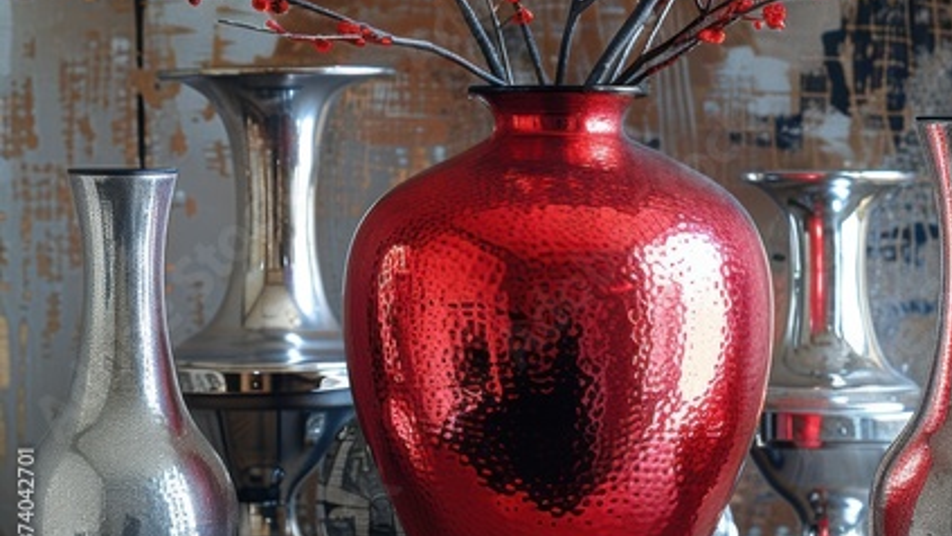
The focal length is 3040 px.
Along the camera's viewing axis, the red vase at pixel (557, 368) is 1.86 metres out.
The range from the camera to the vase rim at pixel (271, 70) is 2.12 metres.
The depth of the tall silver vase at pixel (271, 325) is 2.13 metres.
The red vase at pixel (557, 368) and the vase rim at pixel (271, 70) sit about 0.38 metres from each other.
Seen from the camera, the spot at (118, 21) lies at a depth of 2.29 metres.
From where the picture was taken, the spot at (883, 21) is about 2.28 metres away.
